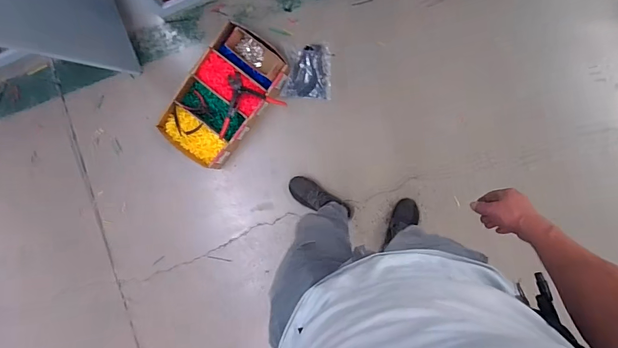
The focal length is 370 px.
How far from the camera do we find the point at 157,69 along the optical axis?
150.4 cm

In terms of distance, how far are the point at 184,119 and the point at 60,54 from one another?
0.505 m

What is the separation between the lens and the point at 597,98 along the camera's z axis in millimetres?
1311

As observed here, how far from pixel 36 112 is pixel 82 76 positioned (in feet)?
0.894

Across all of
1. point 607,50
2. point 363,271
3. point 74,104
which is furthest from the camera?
point 74,104

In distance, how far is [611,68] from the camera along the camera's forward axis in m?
1.284

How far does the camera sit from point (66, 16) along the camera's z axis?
137.2 centimetres

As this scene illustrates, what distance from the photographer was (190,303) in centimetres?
158.2

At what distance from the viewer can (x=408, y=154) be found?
4.775 feet

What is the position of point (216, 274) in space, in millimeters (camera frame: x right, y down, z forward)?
(-397, 432, 1553)

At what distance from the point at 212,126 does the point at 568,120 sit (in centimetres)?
130.8

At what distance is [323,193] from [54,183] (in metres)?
1.180

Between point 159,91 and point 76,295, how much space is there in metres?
0.973

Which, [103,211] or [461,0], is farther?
[103,211]

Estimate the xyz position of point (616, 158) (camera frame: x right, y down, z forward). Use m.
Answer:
(1.077, -0.054, 1.321)

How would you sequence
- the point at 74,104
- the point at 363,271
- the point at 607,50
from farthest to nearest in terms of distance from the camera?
the point at 74,104 → the point at 607,50 → the point at 363,271

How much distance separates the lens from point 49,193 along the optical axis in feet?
5.146

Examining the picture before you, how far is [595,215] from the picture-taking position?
134.3 centimetres

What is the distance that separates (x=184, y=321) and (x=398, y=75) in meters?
1.381

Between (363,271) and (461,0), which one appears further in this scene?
(461,0)

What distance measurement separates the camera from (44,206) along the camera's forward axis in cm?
158.0

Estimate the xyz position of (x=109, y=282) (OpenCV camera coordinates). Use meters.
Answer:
(-0.866, 0.472, 1.548)
